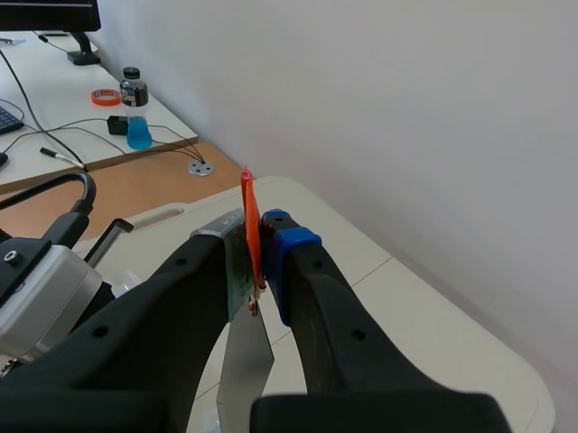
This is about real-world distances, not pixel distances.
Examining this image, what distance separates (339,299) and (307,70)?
739 mm

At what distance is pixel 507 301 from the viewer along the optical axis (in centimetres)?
60.7

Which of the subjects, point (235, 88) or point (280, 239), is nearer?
point (280, 239)

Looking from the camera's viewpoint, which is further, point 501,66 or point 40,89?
point 40,89

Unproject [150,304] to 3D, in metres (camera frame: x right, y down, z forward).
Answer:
(-0.029, 0.018, 0.071)

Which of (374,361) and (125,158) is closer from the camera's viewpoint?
(374,361)

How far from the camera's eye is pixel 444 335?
1.561ft

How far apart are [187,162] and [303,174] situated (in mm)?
375

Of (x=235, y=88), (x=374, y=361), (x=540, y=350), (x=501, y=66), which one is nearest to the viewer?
(x=374, y=361)

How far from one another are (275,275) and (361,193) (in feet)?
2.20

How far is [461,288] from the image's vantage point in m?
0.66

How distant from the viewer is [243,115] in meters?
0.95

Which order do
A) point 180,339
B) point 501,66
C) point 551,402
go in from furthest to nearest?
point 501,66 → point 551,402 → point 180,339

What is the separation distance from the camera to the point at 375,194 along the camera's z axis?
73.2 cm

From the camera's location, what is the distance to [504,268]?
1.936 ft

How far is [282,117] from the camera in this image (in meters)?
0.85

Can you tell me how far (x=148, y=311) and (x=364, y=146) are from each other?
0.68 meters

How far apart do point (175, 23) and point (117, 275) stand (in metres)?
0.87

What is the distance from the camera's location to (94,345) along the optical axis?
0.198ft

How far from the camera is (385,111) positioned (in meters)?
0.65

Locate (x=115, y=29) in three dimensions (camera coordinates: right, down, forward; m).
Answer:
(-0.681, -0.704, 1.325)

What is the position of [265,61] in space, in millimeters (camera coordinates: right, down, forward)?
(-69, -357, 821)

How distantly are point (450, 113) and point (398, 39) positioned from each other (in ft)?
0.49
